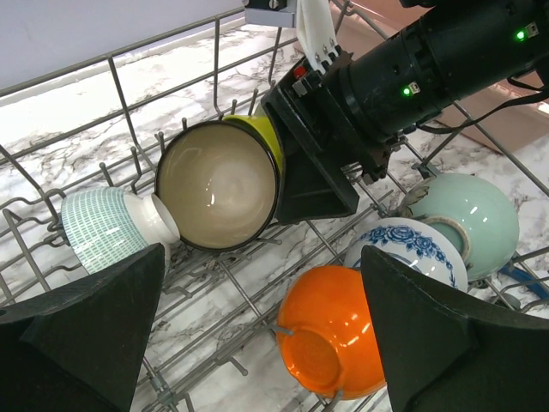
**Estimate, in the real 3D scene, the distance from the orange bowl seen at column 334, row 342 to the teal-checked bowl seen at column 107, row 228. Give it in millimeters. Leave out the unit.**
189

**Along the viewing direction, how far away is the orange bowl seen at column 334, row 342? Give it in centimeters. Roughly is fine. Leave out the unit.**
25

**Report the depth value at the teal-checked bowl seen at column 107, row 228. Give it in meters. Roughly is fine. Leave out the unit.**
0.25

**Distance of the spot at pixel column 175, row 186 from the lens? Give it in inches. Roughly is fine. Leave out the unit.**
13

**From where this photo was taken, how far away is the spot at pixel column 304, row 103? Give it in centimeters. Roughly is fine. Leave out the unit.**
21

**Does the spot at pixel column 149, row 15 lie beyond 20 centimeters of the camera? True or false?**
True

